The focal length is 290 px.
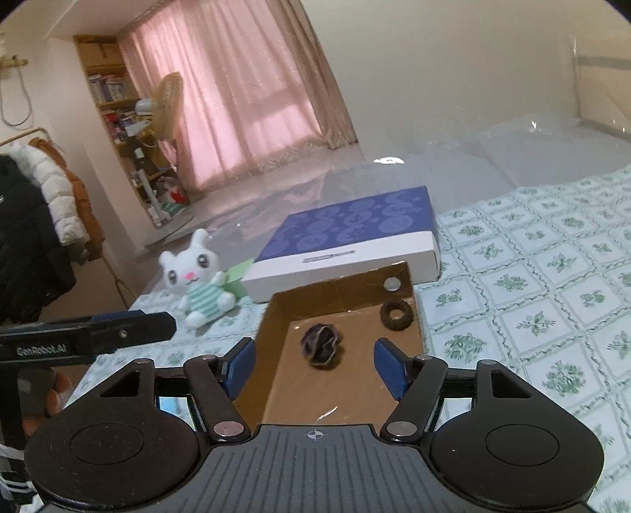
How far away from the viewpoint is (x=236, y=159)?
6.634 feet

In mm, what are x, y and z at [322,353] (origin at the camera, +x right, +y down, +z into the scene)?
(10, 104, 377)

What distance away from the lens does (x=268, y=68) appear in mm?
1637

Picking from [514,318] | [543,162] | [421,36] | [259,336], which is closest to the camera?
[514,318]

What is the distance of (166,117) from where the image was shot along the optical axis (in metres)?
1.406

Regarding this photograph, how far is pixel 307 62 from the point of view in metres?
1.539

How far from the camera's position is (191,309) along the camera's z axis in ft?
1.848

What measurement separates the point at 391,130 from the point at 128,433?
131.4 centimetres

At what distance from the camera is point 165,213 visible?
1707mm

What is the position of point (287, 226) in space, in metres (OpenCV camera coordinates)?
(-0.065, -0.112, 0.696)

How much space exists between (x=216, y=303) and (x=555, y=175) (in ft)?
2.872

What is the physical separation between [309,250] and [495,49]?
1.271 meters

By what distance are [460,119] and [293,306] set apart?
3.739ft

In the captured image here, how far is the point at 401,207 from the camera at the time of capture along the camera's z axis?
556mm

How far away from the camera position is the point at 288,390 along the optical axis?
1.221 feet

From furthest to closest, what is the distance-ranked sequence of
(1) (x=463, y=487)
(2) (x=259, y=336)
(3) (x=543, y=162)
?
(3) (x=543, y=162), (2) (x=259, y=336), (1) (x=463, y=487)

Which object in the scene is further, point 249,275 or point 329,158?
point 329,158

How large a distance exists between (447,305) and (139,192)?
6.632ft

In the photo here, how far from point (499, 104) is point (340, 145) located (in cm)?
108.8

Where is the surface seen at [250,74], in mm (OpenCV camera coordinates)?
(-439, -1363, 1665)

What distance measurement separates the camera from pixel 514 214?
0.478 m

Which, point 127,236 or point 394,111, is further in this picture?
point 127,236

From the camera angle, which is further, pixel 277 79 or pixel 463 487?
pixel 277 79
